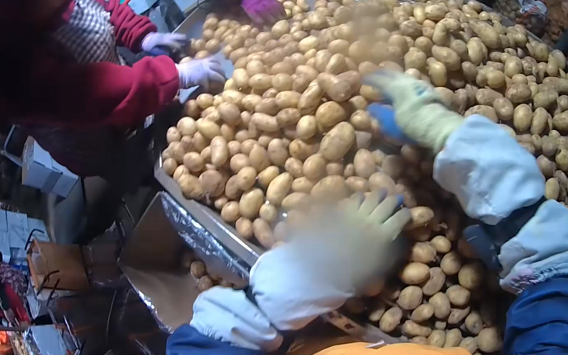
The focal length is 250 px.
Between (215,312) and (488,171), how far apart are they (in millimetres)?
373

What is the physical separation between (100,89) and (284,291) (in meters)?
0.543

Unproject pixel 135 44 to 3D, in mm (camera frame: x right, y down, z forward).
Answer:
(-522, -450, 671)

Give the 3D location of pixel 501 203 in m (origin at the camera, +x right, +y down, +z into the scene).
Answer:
(0.233, 0.027, 0.199)

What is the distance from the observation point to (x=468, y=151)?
0.744 feet

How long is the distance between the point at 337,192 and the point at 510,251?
1.061 ft

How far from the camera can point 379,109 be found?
34.8cm

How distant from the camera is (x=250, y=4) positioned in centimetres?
62.8

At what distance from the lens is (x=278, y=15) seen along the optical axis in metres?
0.648

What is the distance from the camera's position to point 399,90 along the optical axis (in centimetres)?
30.4

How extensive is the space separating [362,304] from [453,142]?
0.329 metres

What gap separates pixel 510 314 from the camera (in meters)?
0.148

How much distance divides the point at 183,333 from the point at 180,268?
1.871 ft

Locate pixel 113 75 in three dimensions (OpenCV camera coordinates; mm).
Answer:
(-380, -222, 431)

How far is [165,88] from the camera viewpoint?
541 millimetres

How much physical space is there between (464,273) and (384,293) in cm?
15.6

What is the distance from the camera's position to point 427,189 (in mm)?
432

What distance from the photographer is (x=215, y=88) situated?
690 mm
